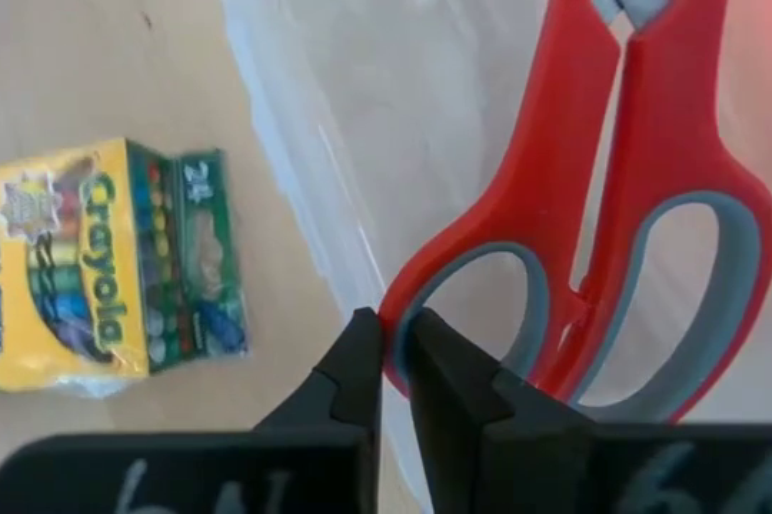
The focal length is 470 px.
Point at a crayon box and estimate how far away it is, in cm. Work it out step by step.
Pixel: (69, 287)
Edges: (43, 157), (74, 384)
Apparent span = sqrt((74 - 43)**2 + (384 - 157)**2) = 229 px
Physical span ~ 6.9 cm
Distance = focal length * physical span / apparent span = 470 * 6.9 / 229 = 14.2 cm
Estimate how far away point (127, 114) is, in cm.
17.0
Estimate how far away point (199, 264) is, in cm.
16.1
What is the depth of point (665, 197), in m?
0.082
